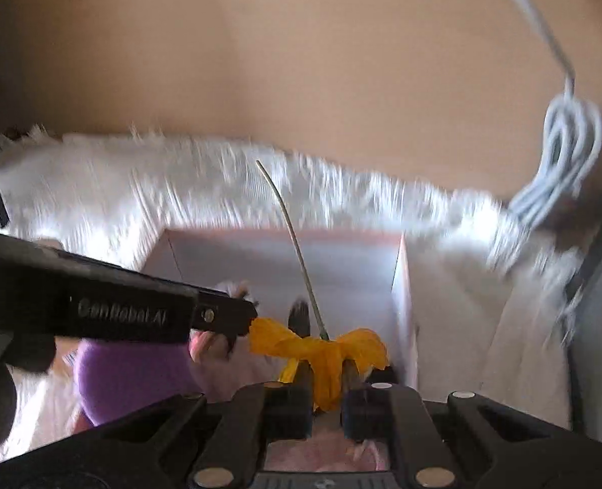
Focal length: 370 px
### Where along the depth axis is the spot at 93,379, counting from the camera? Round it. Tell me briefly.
The camera is 16 cm from the spot at 93,379.

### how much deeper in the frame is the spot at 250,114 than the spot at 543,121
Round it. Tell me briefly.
8 cm behind.

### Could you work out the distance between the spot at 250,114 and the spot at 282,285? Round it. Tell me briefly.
They're about 16 cm apart.

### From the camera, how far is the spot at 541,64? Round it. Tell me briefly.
Somewhere near 22 cm.

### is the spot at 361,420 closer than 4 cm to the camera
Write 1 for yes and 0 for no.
0

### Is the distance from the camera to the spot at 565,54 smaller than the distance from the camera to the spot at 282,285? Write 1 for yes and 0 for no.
1

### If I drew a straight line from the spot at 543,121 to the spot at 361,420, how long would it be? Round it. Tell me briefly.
Roughly 28 cm.

